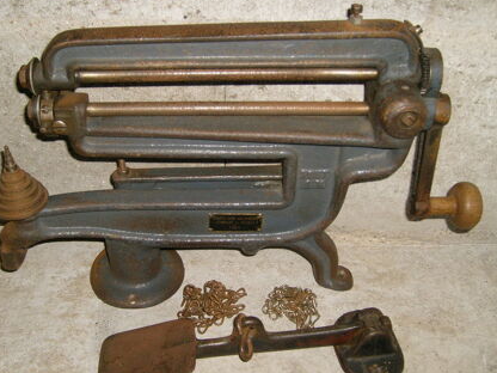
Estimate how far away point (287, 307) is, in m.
0.65
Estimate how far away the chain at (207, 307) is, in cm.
65.3
